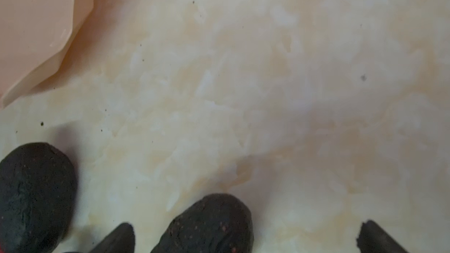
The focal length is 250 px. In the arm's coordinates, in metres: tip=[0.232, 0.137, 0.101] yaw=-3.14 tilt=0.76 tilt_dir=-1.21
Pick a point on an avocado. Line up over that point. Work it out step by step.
Avocado: pixel (36, 173)
Where the gripper would land: (281, 197)
Error right in the picture ≈ -0.194 m
Error up in the picture ≈ 0.015 m
Picture right, in the arm's axes = (cos(yaw), sin(yaw)) = (cos(-3.14), sin(-3.14)) = (-1.000, -0.002)
Picture up, in the arm's axes = (-sin(yaw), cos(yaw)) = (0.002, -1.000)
Move = error right × picture right + error up × picture up = -0.194 × (-1.000, -0.002) + 0.015 × (0.002, -1.000) = (0.194, -0.015) m
Goal = tip + move = (0.232, 0.137) + (0.194, -0.015) = (0.426, 0.122) m
Length of the move = √(0.194² + (-0.015)²) = 0.195 m
Lined up to begin with (within 0.02 m)? 0.195 ≥ 0.02, so no
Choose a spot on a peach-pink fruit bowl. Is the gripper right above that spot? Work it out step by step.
Peach-pink fruit bowl: pixel (3, 10)
Where the gripper would land: (281, 197)
Error right in the picture ≈ -0.327 m
Error up in the picture ≈ 0.191 m
Picture right, in the arm's axes = (cos(yaw), sin(yaw)) = (cos(-3.14), sin(-3.14)) = (-1.000, -0.002)
Picture up, in the arm's axes = (-sin(yaw), cos(yaw)) = (0.002, -1.000)
Move = error right × picture right + error up × picture up = -0.327 × (-1.000, -0.002) + 0.191 × (0.002, -1.000) = (0.327, -0.190) m
Goal = tip + move = (0.232, 0.137) + (0.327, -0.190) = (0.559, -0.053) m
Length of the move = √(0.327² + (-0.190)²) = 0.378 m
Lined up (within 0.02 m)? 0.378 ≥ 0.02, so no
